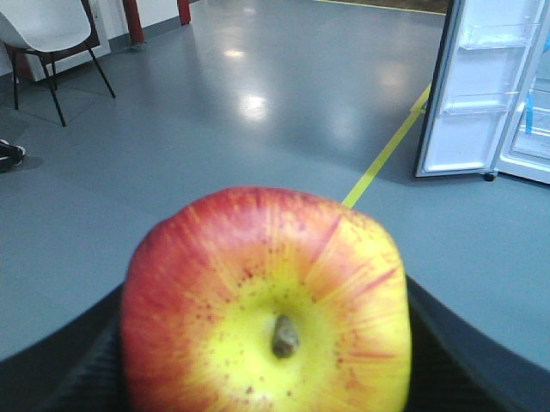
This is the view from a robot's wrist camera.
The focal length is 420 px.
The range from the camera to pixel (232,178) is 85.1 inches.
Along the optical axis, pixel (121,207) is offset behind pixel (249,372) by 75.2 inches.
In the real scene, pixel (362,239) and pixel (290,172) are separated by 83.1 inches, point to point.
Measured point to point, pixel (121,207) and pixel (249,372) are 80.2 inches apart.
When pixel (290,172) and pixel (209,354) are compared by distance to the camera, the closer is pixel (209,354).
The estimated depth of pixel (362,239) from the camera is 3.7 inches.
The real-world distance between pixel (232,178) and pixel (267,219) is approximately 82.0 inches.
